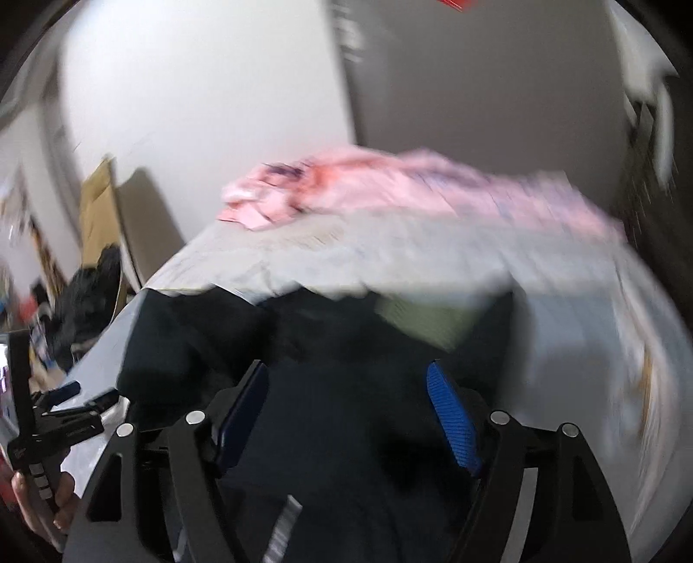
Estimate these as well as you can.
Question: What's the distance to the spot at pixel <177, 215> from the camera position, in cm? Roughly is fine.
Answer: About 89 centimeters.

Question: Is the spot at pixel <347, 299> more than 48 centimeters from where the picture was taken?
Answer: No.

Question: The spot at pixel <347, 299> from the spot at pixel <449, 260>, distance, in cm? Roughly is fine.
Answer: About 15 centimeters.

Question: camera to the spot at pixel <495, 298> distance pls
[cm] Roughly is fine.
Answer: About 27 centimeters.

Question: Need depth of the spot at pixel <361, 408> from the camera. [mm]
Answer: About 182 millimeters.

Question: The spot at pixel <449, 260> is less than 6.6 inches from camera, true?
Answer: No.

